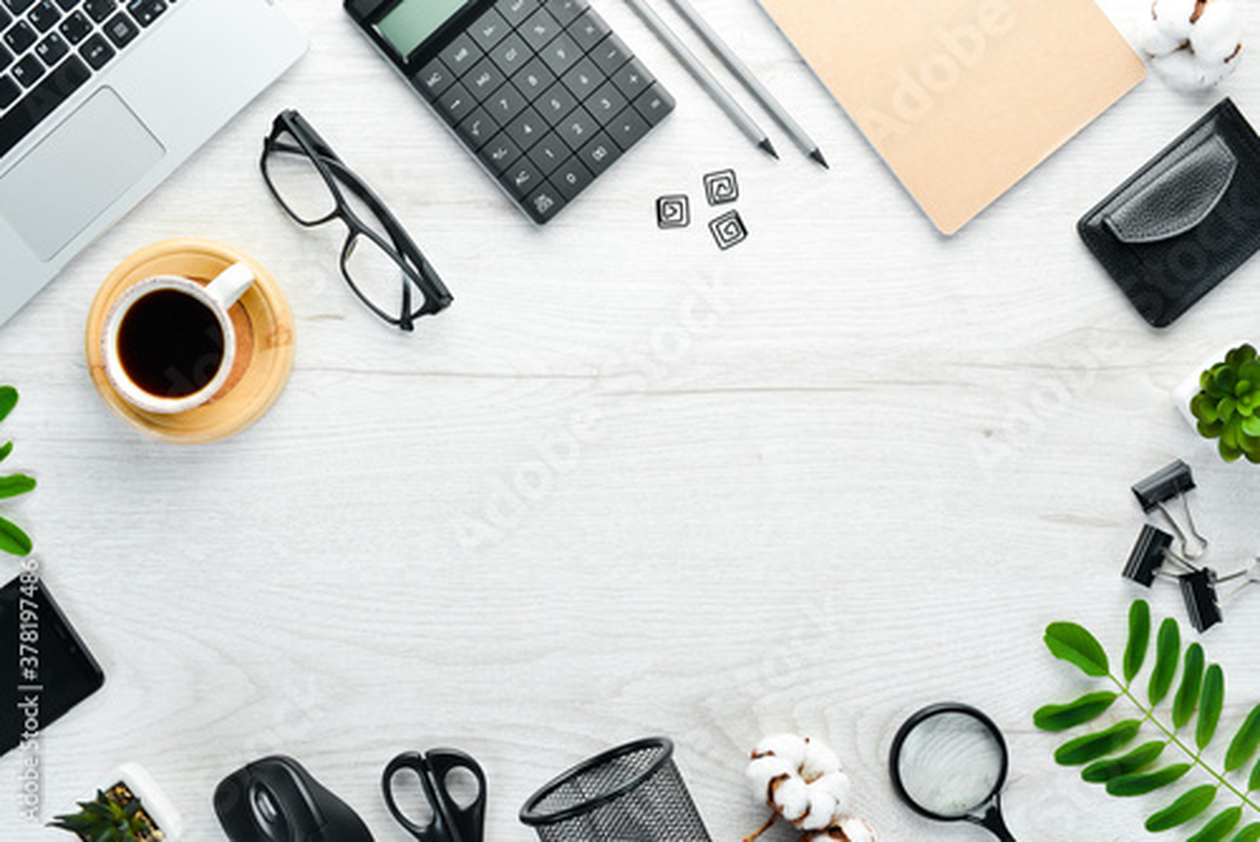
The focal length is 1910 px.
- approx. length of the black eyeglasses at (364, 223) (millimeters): 140
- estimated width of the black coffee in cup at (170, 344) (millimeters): 61
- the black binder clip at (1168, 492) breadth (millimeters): 31
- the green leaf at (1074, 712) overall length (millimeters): 52
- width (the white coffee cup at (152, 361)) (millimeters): 74
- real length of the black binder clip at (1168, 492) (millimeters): 55
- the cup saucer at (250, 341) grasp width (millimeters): 118
